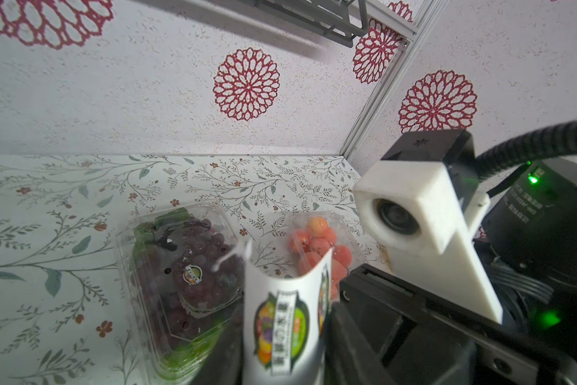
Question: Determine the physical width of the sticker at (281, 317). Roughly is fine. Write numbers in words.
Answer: Fifteen millimetres.

